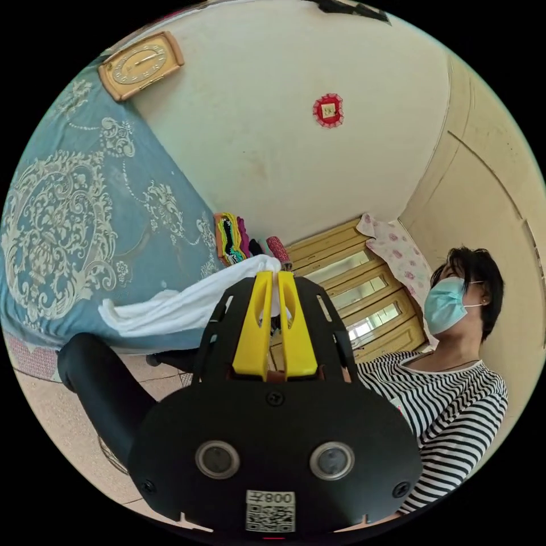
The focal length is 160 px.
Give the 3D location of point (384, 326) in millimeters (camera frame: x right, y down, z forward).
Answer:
(1468, 636, 1775)

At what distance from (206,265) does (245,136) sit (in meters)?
1.001

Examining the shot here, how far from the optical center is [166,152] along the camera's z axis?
2.441ft

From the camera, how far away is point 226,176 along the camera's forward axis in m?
1.168

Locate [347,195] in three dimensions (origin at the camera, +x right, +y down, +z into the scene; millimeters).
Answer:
(978, -1099, 1836)

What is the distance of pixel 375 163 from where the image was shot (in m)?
1.403

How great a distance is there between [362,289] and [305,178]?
1.597m

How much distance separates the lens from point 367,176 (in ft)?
5.179

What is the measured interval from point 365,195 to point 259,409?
102.46 inches

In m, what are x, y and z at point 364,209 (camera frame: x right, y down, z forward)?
(1.453, -1.114, 2.209)

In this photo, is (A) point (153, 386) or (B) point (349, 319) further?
(B) point (349, 319)

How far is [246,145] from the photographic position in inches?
38.49

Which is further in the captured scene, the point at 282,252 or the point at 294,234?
the point at 294,234

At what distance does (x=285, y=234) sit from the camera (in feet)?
7.213

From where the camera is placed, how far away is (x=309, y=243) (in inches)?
93.91

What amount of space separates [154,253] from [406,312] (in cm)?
269.0

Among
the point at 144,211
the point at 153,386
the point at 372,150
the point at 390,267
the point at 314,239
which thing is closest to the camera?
the point at 144,211

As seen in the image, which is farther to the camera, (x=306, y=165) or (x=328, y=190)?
(x=328, y=190)

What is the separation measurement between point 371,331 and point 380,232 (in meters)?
1.495

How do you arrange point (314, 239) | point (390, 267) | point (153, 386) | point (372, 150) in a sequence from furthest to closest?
point (314, 239), point (390, 267), point (372, 150), point (153, 386)

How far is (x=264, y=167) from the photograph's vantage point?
1208 mm

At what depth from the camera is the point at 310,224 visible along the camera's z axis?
2184 mm

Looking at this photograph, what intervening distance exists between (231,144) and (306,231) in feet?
5.292
